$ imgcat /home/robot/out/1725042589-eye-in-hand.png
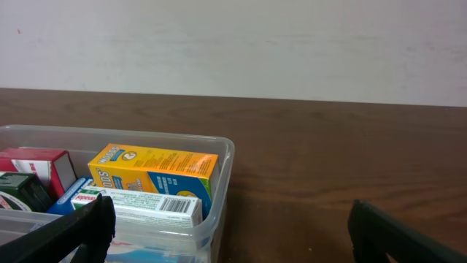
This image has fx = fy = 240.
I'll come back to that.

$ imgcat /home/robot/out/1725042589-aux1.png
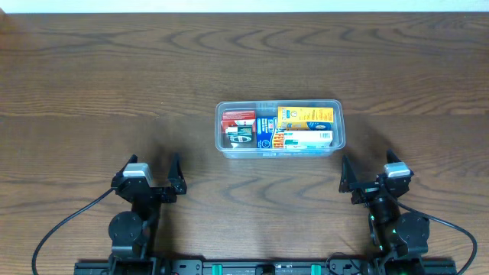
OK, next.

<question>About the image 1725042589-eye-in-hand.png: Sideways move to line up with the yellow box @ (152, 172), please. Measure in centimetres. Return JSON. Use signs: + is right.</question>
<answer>{"right_cm": -8.1}</answer>
